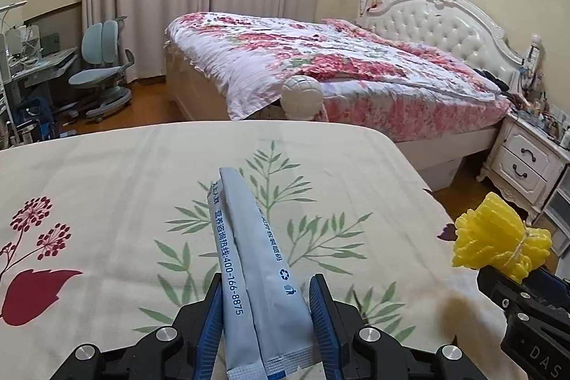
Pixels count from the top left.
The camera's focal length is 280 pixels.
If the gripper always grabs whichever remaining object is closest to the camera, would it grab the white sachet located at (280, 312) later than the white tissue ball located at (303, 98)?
no
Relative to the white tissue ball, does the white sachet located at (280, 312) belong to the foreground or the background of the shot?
the foreground
